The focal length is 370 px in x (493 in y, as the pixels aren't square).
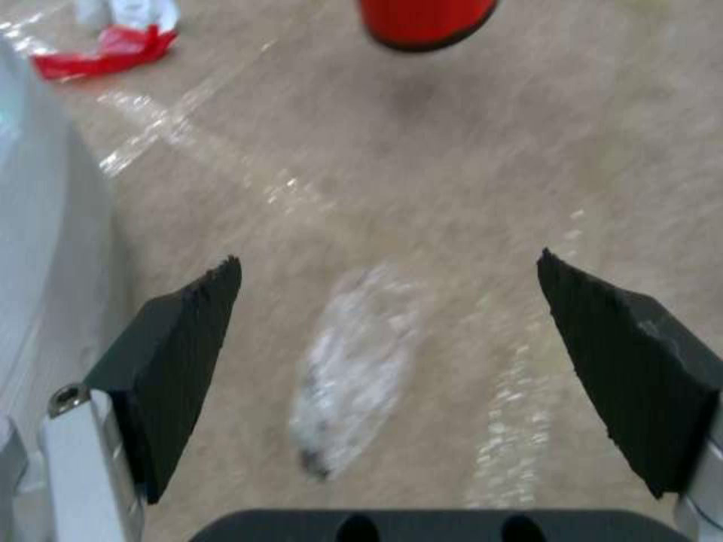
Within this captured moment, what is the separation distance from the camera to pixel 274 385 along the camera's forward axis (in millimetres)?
321

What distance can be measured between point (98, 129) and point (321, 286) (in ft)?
1.37

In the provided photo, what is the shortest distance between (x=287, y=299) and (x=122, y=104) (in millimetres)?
423

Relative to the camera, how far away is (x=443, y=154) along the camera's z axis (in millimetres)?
466

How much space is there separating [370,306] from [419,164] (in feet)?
0.58

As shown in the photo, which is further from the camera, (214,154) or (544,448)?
(214,154)

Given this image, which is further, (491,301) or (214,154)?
(214,154)

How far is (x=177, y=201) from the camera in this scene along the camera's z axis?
1.487 feet

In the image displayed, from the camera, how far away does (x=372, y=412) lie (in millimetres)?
304

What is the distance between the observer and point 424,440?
0.29m

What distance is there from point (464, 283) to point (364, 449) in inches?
6.20

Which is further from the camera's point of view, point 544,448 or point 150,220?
point 150,220

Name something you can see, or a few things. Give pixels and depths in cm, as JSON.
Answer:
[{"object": "red wrapper", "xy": [105, 51], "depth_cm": 62.1}]

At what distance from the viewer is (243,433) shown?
0.988 ft

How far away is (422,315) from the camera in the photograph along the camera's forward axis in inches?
13.72

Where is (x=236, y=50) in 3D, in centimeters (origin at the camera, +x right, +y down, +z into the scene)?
(-21.9, -29.1, 64.3)

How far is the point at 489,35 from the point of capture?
24.42 inches

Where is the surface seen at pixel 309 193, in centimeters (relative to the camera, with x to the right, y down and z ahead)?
(-6.2, -7.2, 44.5)
